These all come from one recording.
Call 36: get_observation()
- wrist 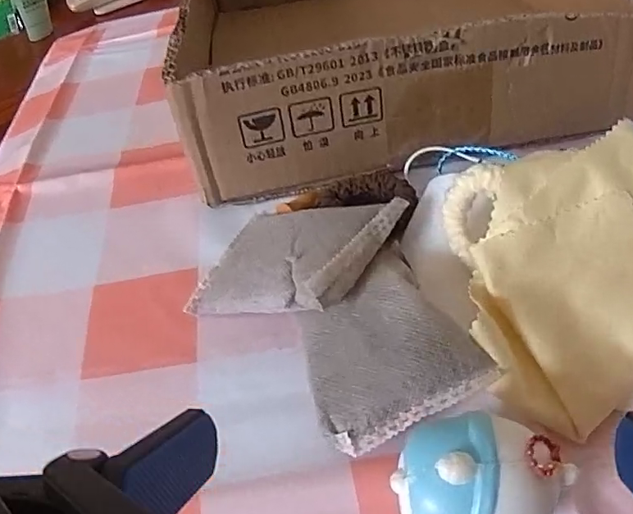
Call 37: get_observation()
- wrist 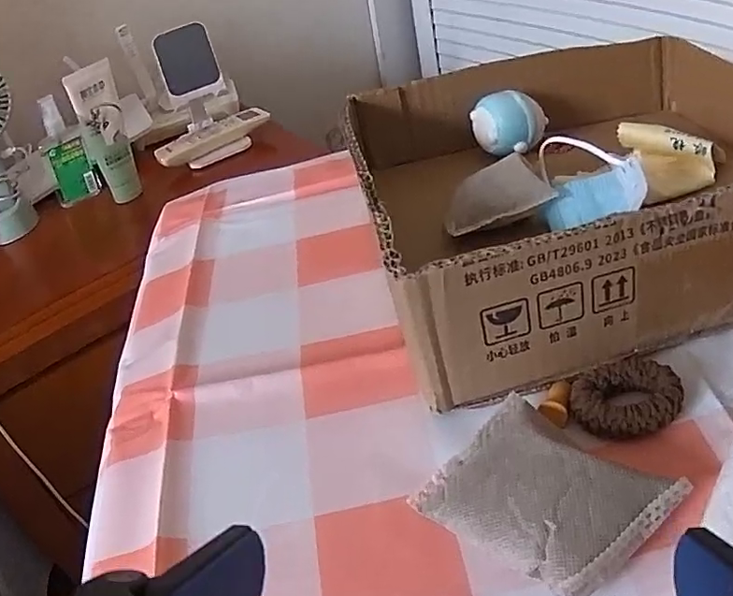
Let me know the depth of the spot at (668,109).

0.494 metres, roughly.

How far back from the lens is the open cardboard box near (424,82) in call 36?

It's about 0.281 metres away.

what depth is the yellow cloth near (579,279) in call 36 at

Close to 0.212 metres.

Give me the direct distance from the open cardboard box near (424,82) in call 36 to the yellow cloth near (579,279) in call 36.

Around 0.124 metres, point to point.

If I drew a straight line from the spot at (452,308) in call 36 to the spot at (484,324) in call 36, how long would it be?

Approximately 0.027 metres.

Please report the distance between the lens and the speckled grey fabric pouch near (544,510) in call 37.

Its depth is about 0.232 metres.

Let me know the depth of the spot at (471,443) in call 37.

Somewhere near 0.274 metres.

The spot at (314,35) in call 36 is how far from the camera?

0.426 metres.

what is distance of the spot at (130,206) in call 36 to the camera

0.328 metres.

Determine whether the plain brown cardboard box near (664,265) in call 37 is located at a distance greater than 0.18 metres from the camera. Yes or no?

yes

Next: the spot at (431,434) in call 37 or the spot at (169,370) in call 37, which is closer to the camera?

It looks like the spot at (431,434) in call 37 is nearer.

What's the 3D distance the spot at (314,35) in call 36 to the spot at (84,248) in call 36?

Best guess: 0.228 metres.

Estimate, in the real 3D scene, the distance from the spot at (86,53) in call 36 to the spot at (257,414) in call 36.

approx 0.391 metres

